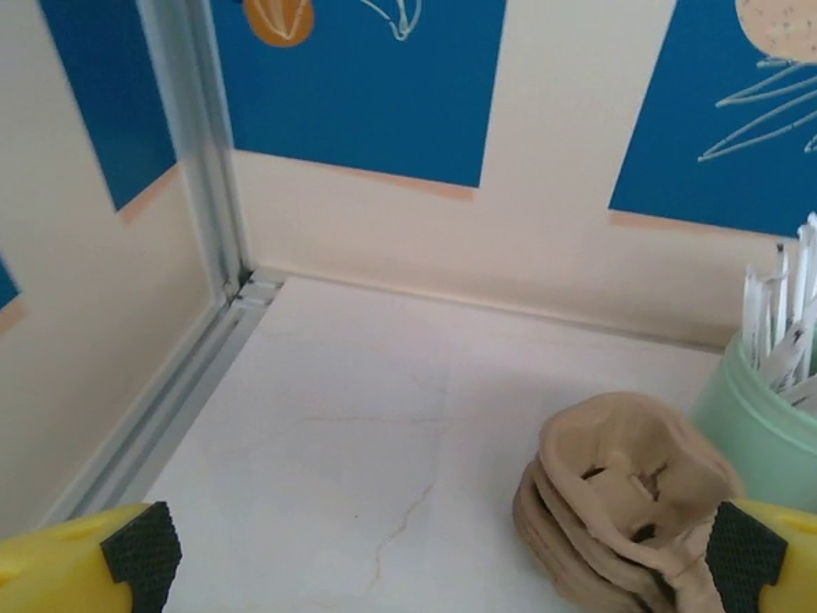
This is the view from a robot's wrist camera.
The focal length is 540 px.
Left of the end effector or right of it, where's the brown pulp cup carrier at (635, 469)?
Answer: I'd say right.
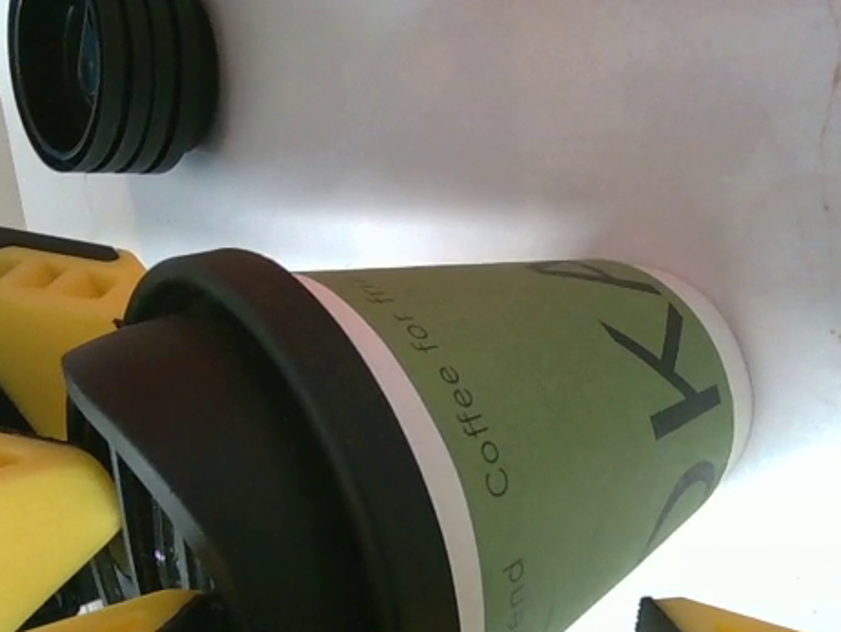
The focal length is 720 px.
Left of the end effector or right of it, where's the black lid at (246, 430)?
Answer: I'd say left.
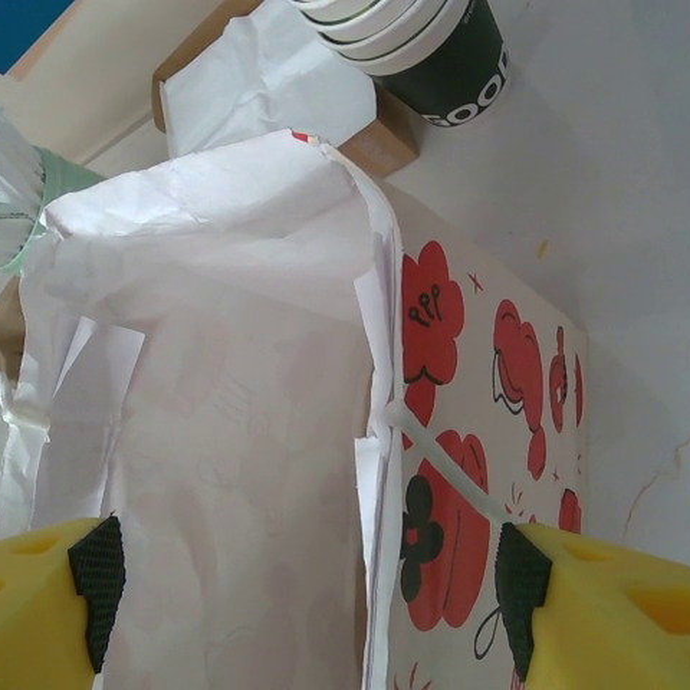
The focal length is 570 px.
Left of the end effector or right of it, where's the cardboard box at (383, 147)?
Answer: I'd say right.
